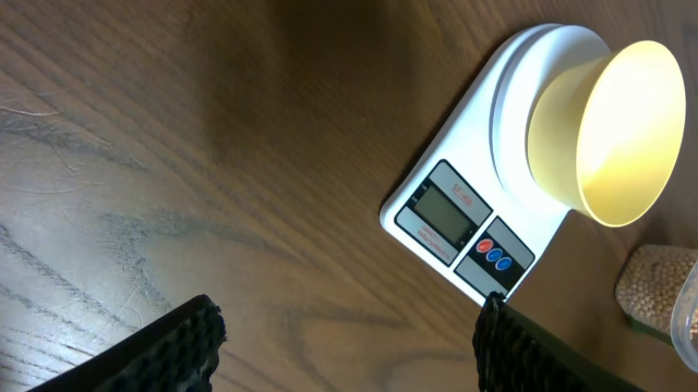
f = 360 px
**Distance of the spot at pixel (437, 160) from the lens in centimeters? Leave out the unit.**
23.7

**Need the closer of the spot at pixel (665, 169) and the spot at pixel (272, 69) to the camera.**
spot at pixel (272, 69)

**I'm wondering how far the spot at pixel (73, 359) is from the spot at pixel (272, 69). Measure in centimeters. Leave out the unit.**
18.7

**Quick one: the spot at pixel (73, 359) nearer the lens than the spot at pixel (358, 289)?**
Yes

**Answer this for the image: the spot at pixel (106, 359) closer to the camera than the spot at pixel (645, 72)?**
Yes

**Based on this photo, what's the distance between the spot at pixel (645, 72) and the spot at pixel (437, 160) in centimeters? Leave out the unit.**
14.8

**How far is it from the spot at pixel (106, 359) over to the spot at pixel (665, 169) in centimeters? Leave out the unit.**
33.5

